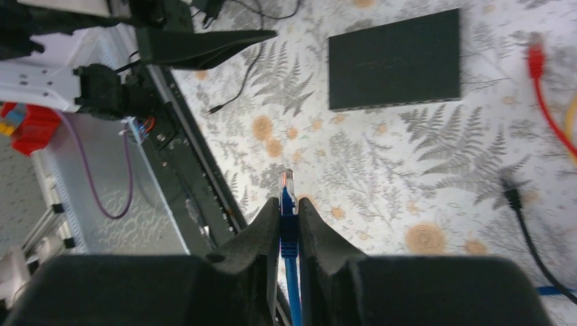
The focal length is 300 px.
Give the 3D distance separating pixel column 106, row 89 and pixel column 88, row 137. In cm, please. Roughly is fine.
Looks like 32 cm.
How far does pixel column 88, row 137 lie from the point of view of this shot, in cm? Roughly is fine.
It's roughly 74 cm from the lens.
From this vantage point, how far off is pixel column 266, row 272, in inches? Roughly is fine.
3 in, roughly.
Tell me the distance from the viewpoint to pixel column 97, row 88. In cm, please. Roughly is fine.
49 cm.
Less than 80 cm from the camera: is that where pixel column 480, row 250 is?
yes
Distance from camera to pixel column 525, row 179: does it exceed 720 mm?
no
